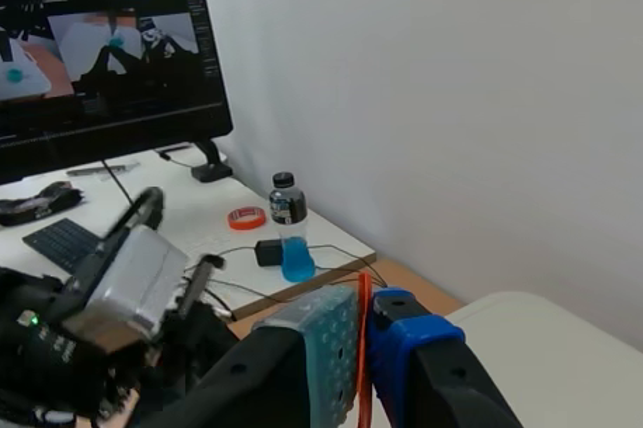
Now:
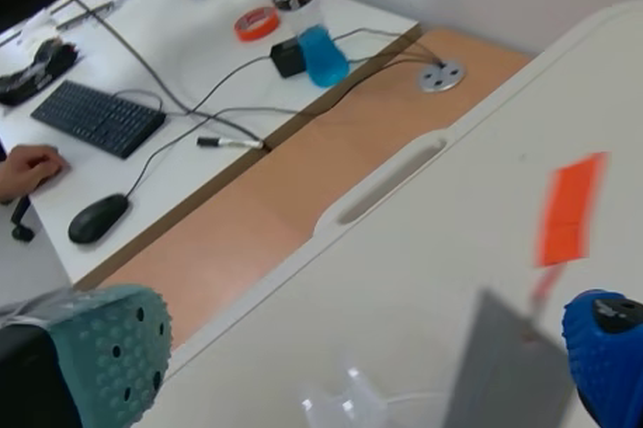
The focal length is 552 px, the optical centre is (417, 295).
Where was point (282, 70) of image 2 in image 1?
[260, 260]
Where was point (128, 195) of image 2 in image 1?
hidden
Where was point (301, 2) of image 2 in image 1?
[293, 220]
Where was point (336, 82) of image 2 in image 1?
[302, 280]
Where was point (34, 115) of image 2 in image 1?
[26, 239]
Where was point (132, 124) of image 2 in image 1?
hidden
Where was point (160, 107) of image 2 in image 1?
hidden
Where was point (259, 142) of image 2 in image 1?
[228, 312]
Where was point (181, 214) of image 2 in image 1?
hidden
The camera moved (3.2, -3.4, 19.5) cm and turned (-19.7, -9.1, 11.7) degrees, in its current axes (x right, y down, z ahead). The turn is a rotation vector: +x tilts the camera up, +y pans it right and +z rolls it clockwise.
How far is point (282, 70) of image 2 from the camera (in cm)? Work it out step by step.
Same point in image 1: (260, 260)
Lens distortion: small
Corrected for the turn = (260, 260) rotated by (19.7, 9.1, -11.7) degrees = (320, 89)
Shift in x = 320 - 282 = 38 px
Pixels from centre = 320 - 417 = -97 px
Depth = (focal length * move right - pixels from centre * move ahead) / shift = (552 * 3.2 - (-97) * 19.5) / 38 = (1766.4 - (-1891.5)) / 38 = 3657.9 / 38 = 96.3 cm
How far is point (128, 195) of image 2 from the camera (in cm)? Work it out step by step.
Same point in image 1: hidden, so can't triangulate
Depth by eye ≈ 89.6 cm
